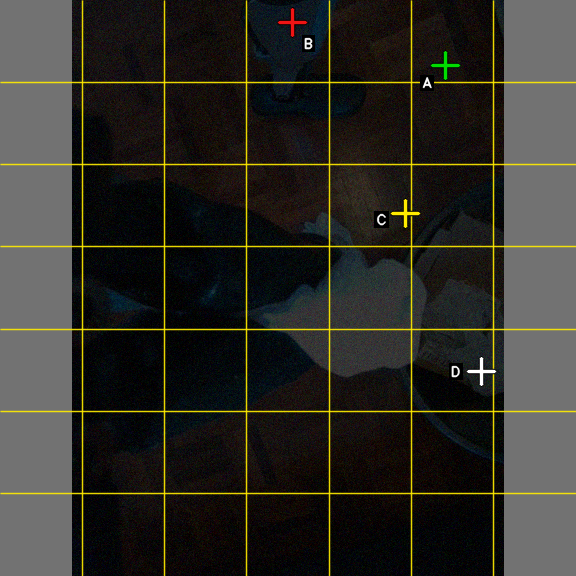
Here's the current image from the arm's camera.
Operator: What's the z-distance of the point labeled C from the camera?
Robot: 618 millimetres.
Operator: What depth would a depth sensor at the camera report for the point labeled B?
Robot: 347 millimetres.
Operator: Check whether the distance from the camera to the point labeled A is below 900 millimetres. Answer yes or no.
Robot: Yes.
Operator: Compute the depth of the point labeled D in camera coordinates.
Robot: 428 millimetres.
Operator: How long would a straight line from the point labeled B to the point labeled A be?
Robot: 383 millimetres.
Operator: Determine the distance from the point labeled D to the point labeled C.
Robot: 296 millimetres.
